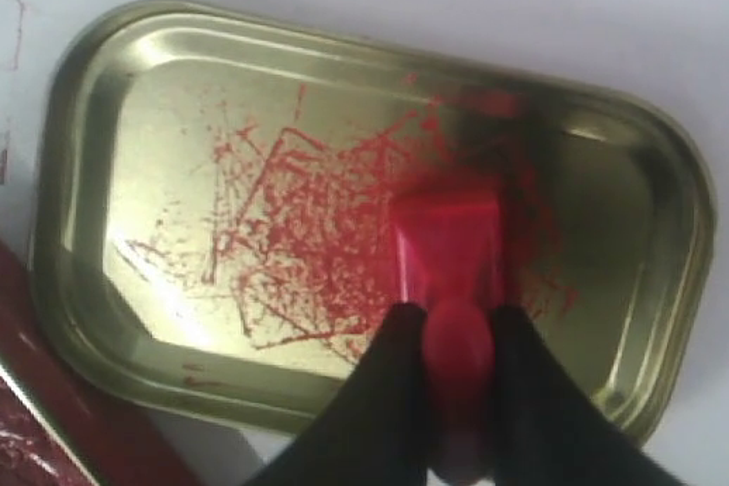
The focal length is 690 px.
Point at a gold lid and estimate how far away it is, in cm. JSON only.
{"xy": [156, 161], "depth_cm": 15.0}
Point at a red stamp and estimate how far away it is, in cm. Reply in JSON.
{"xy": [451, 244], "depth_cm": 11.6}
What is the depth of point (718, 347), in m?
0.151
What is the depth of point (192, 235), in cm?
15.2
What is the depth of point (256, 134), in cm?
14.7
